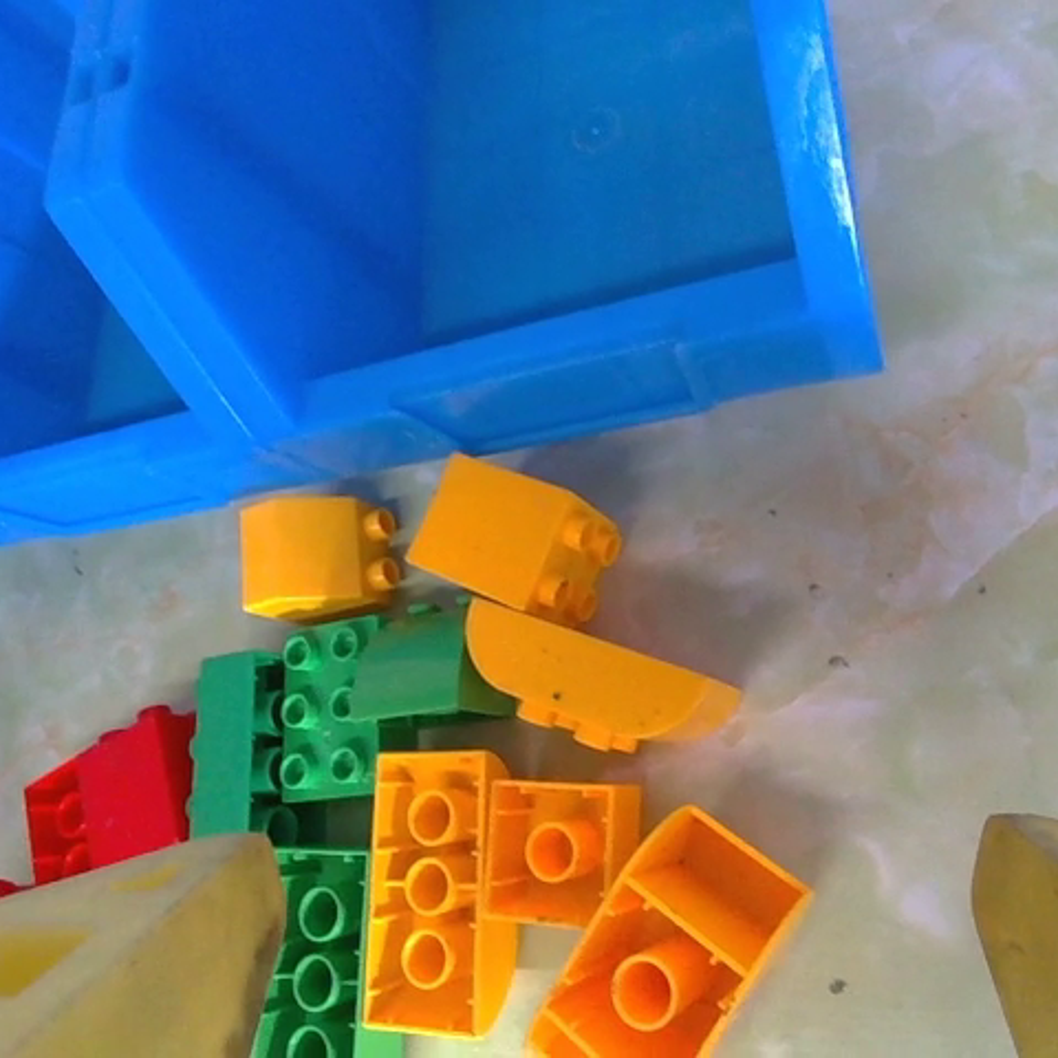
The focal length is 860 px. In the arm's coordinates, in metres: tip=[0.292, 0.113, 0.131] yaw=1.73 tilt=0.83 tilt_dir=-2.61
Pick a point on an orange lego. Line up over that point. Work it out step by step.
Orange lego: pixel (684, 935)
Where the gripper would land: (822, 838)
Gap right in the image ≈ -0.026 m
Gap up in the image ≈ -0.018 m
Image right, in the arm's axes = (cos(yaw), sin(yaw)) = (cos(1.73), sin(1.73)) = (-0.159, 0.987)
Image up, in the arm's axes = (-sin(yaw), cos(yaw)) = (-0.987, -0.159)
Move = gap right × image right + gap up × image up = -0.026 × (-0.159, 0.987) + (-0.018) × (-0.987, -0.159) = (0.022, -0.023) m
New position = tip + move = (0.292, 0.113) + (0.022, -0.023) = (0.314, 0.090) m
Length of the move = √(0.022² + (-0.023)²) = 0.032 m
Already lined up (within 0.02 m)? 0.032 ≥ 0.02, so no
